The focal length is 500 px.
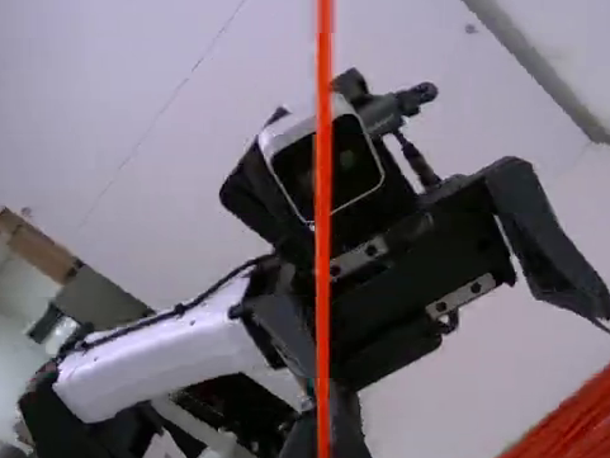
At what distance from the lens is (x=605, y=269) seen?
0.657 meters

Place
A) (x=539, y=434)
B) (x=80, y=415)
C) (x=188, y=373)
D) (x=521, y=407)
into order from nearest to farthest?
(x=188, y=373), (x=80, y=415), (x=539, y=434), (x=521, y=407)

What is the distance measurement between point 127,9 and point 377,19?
391mm

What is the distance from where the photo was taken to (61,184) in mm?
876

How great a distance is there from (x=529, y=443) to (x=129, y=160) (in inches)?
29.07

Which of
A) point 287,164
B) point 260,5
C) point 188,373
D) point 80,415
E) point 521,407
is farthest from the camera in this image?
point 260,5

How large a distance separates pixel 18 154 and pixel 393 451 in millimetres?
791

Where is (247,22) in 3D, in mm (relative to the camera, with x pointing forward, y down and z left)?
(806, -324, 89)

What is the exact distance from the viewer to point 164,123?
0.848 meters

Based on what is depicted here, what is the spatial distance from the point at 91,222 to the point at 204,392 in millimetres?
1285

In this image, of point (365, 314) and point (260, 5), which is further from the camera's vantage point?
point (260, 5)

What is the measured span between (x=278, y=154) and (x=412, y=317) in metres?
0.105

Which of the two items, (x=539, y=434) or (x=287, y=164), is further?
(x=539, y=434)

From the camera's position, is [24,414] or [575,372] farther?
[575,372]

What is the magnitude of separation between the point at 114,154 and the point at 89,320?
1098 millimetres

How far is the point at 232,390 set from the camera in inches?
78.79

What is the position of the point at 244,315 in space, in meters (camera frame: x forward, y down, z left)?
(0.338, 0.059, 0.041)

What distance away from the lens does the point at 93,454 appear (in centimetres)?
40.8

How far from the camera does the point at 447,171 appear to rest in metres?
0.891

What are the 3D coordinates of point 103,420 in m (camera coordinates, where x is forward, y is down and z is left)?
(0.402, 0.157, 0.166)

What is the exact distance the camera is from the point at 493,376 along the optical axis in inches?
27.23

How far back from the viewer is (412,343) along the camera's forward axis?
24.0cm

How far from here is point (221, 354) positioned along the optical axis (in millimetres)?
354
